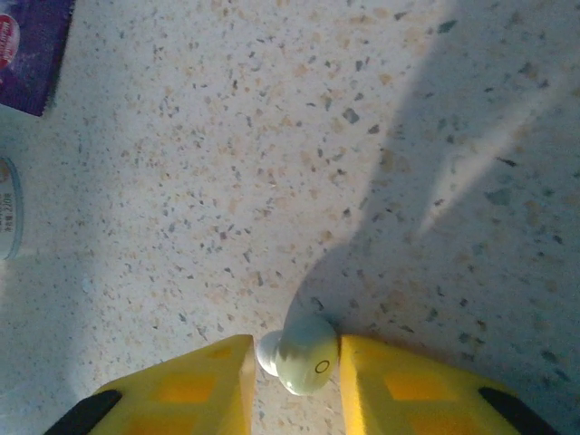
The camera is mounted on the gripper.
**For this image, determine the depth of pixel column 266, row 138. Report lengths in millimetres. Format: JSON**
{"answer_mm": 109}

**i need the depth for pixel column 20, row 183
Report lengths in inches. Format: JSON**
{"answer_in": 9.2}

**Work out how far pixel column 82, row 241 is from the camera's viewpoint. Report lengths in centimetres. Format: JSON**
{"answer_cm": 18.5}

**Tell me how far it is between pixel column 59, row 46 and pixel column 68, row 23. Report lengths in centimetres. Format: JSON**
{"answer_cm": 1.3}

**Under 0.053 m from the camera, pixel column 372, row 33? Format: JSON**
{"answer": false}

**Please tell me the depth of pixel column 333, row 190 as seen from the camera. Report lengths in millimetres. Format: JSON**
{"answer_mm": 96}

